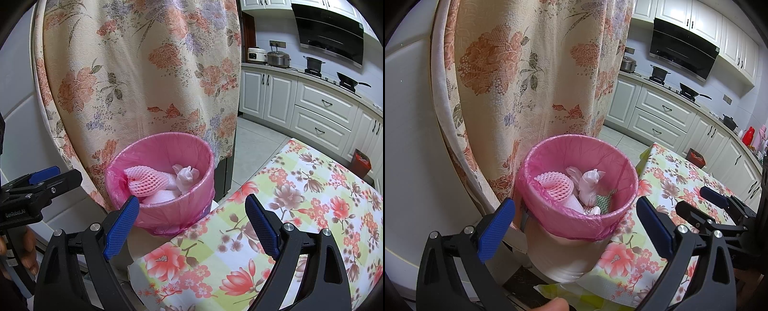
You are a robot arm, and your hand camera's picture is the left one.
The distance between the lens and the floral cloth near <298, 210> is 0.242 m.
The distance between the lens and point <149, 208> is 0.214 m.
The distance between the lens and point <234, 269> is 0.183 m.
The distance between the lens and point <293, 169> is 0.336 m.
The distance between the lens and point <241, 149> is 1.441 m.
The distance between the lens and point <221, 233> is 0.241 m.
